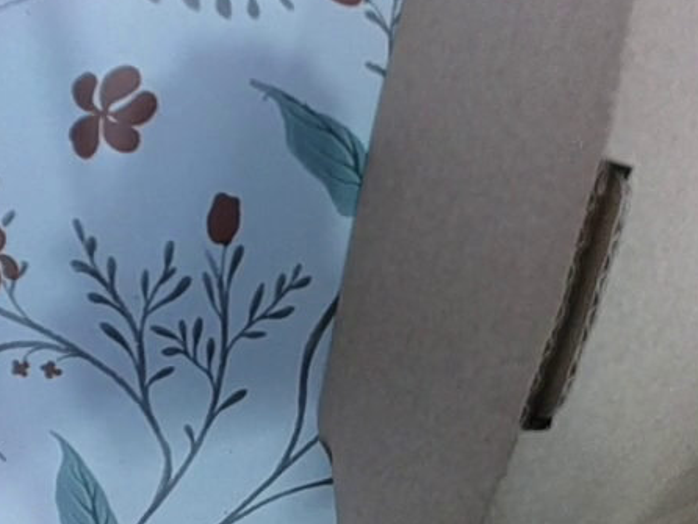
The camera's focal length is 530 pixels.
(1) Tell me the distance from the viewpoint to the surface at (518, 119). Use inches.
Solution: 2.3 in.
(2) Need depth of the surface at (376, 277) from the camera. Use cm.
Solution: 9.1 cm.
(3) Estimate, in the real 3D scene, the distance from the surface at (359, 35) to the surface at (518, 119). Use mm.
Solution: 50 mm.
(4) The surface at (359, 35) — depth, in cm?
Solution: 9.6 cm.
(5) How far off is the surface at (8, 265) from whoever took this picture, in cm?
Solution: 8.7 cm.
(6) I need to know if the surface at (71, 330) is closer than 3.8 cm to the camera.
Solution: No.
